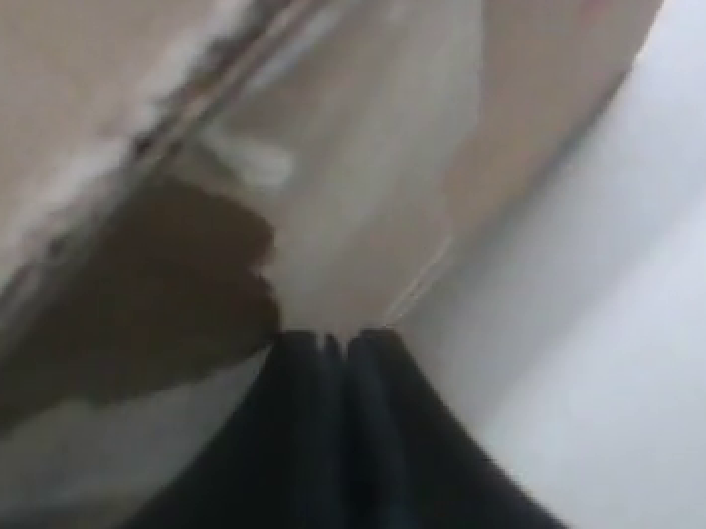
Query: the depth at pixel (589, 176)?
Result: about 0.246 m
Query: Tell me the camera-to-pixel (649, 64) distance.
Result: about 0.248 m
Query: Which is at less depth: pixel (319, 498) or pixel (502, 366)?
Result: pixel (319, 498)
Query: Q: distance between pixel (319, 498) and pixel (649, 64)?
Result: about 0.197 m
